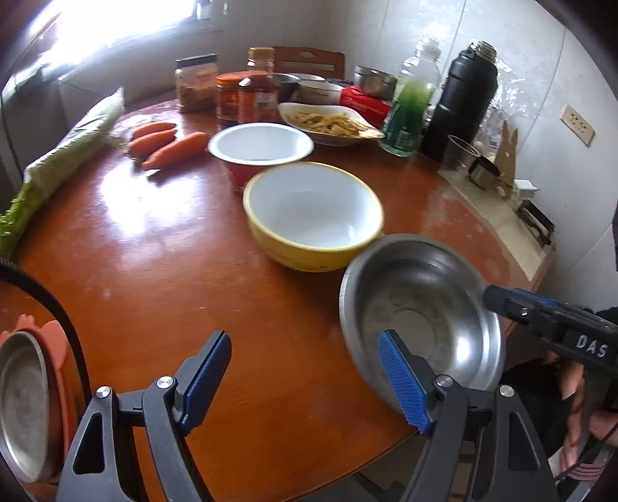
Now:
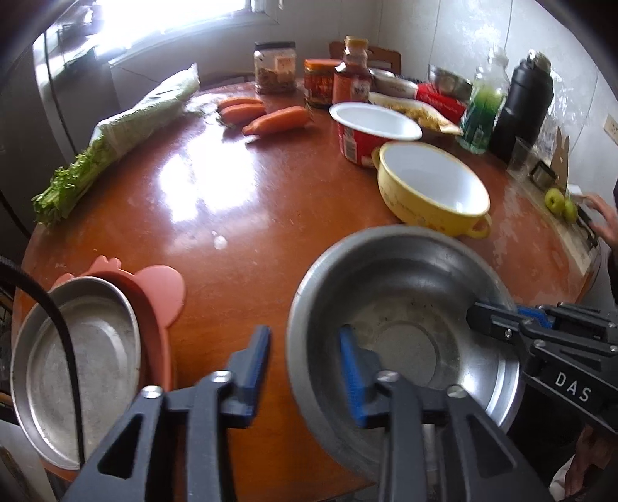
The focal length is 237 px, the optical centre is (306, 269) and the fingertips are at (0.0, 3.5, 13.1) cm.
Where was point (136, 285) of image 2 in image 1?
[41, 337]
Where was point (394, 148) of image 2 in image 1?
[271, 177]
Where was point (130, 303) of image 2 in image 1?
[41, 351]
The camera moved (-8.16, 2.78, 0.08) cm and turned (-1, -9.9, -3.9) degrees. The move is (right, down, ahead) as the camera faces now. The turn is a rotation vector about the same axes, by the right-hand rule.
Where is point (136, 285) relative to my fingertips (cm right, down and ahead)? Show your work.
Match in image 1: (41, 337)
Lens distortion: too large to triangulate
Estimated depth ≈ 11.8 cm
Right of the camera ≈ -10.5 cm
Down from the camera ≈ 1.0 cm
From the fingertips = (right, down, depth) - fingertips = (-10.5, 1.0, 11.8) - (0.0, 3.5, 13.1) = (-10.5, -2.5, -1.3) cm
Between the fingers? no
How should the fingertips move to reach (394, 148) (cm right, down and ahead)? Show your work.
Match in image 1: (271, 177)
Lens distortion: too large to triangulate
Estimated depth ≈ 19.8 cm
Right of the camera ≈ 8.5 cm
Down from the camera ≈ -11.8 cm
From the fingertips = (right, down, depth) - fingertips = (8.5, -11.8, 19.8) - (0.0, 3.5, 13.1) = (8.5, -15.3, 6.7) cm
Between the fingers? no
